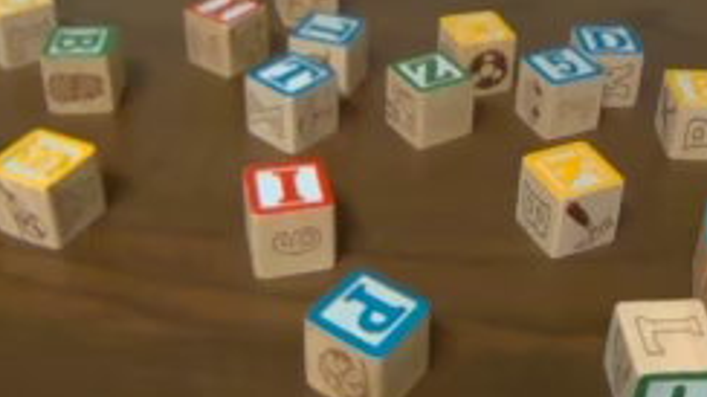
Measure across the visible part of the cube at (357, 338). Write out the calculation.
True size: about 4.1 cm
Edge pixels: (309, 313), (421, 373)
Size in pixels = sqrt((421 - 309)^2 + (373 - 313)^2) = 127 px
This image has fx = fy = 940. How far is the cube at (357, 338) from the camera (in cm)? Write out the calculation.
Distance from the camera = focal length * true size / size in pixels = 940 * 4.1 / 127 = 30.3 cm
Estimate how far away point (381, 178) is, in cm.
40.6
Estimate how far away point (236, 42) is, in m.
0.459
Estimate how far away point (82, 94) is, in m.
0.428
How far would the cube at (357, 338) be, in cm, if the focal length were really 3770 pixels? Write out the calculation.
Distance from the camera = focal length * true size / size in pixels = 3770 * 4.1 / 127 = 121.7 cm
